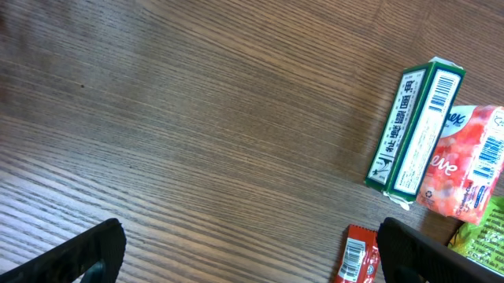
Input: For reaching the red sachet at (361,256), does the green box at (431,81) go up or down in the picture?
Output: Down
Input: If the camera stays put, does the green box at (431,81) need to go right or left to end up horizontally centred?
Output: Left
